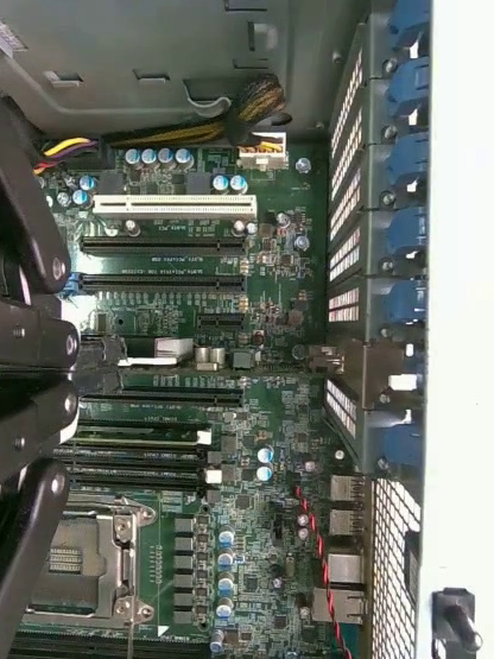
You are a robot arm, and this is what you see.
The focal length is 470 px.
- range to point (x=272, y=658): 25.4 cm.
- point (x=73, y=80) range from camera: 20.2 cm.
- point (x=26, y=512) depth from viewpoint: 9.4 cm.
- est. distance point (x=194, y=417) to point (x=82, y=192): 13.6 cm.
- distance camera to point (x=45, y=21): 16.3 cm.
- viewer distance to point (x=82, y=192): 25.3 cm.
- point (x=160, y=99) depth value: 21.7 cm.
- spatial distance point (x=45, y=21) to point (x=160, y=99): 6.2 cm.
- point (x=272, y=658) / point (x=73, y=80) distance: 30.9 cm.
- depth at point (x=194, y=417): 25.5 cm.
